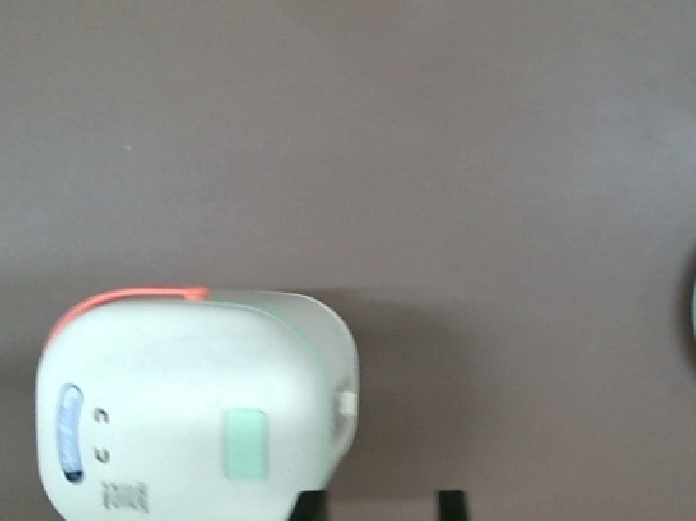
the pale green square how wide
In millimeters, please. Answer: 27
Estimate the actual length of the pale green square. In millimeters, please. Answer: 44
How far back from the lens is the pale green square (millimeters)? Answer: 382
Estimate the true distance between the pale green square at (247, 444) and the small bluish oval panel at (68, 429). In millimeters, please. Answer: 116
